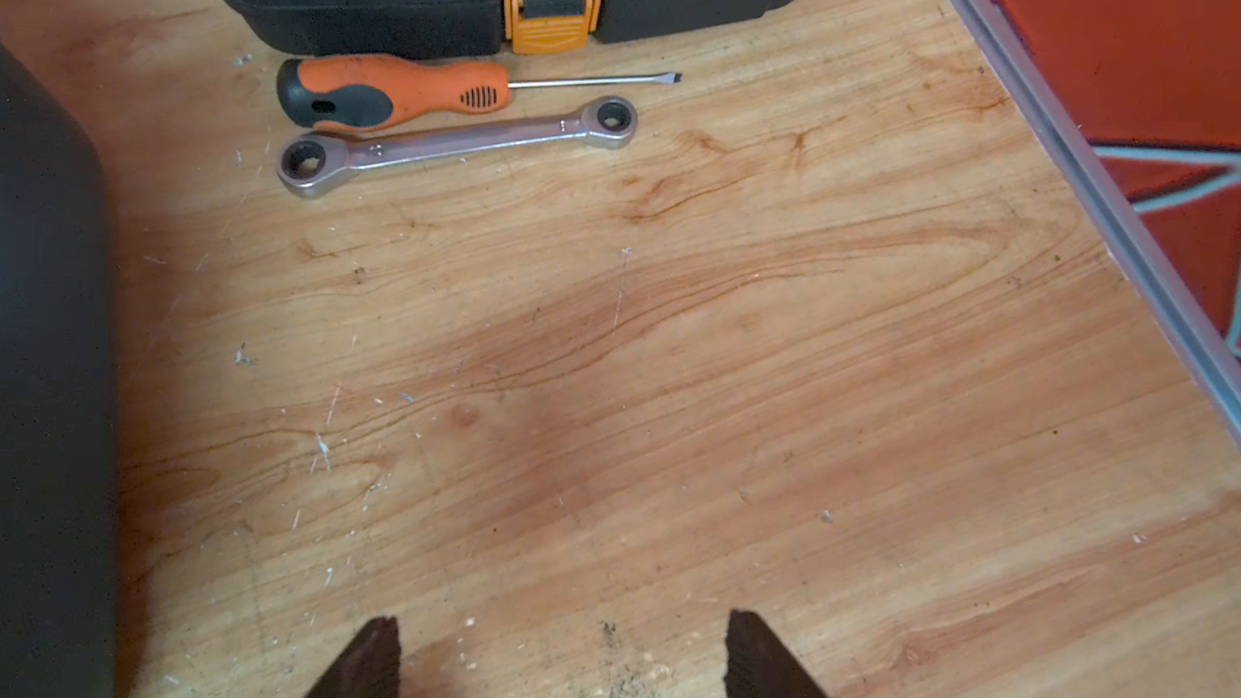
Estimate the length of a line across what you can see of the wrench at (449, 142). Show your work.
Physical span ≈ 14.0 cm
Edges: (277, 171), (636, 112)
Span in the image = √((636 - 277)² + (171 - 112)²) = 364 px
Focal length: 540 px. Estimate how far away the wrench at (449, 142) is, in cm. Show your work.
Distance = focal length × physical span / span in the image = 540 × 14.0 / 364 = 20.8 cm
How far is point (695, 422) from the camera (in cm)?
19.1
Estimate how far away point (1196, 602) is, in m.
0.181
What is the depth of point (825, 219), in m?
0.217
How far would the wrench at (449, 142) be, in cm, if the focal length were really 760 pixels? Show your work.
Distance = focal length × physical span / span in the image = 760 × 14.0 / 364 = 29.2 cm
